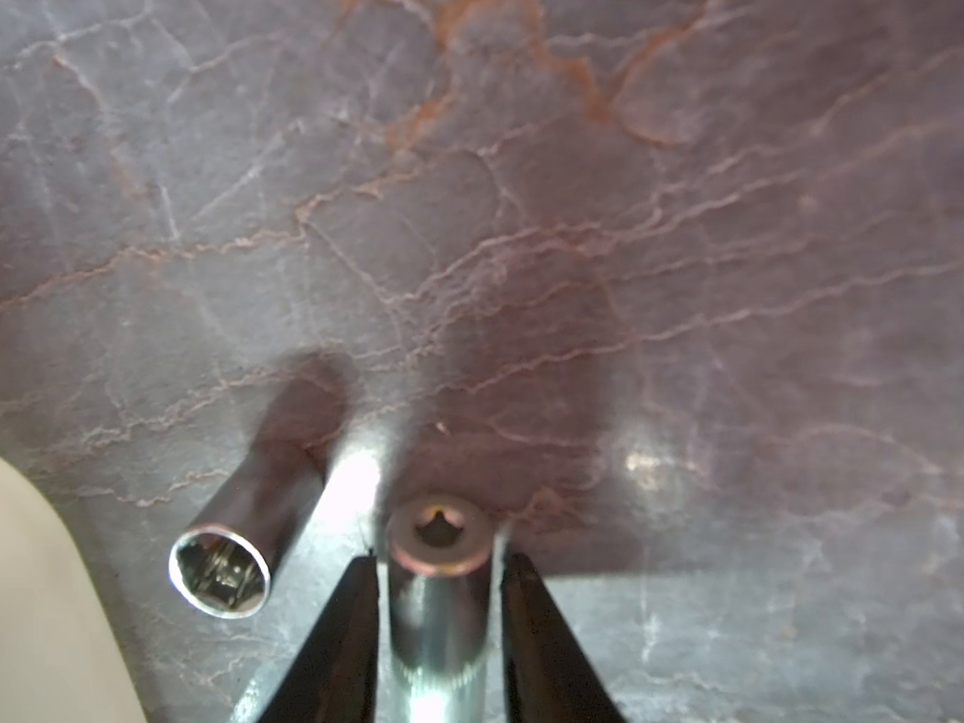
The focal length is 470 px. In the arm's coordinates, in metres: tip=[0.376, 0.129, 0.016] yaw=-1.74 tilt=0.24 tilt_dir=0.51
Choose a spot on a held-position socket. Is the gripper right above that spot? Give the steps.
Held-position socket: pixel (438, 633)
Going straight down, the gripper lands at: (435, 588)
Error right in the picture ≈ 0.001 m
Error up in the picture ≈ 0.003 m
Picture right, in the arm's axes = (cos(yaw), sin(yaw)) = (cos(-1.74), sin(-1.74)) = (-0.168, -0.986)
Picture up, in the arm's axes = (-sin(yaw), cos(yaw)) = (0.986, -0.168)
Move = error right × picture right + error up × picture up = 0.001 × (-0.168, -0.986) + 0.003 × (0.986, -0.168) = (0.003, -0.001) m
Goal = tip + move = (0.376, 0.129) + (0.003, -0.001) = (0.379, 0.128) m
Distance to move = √(0.003² + (-0.001)²) = 0.003 m
Lined up (within 0.02 m)? 0.003 < 0.02, so yes
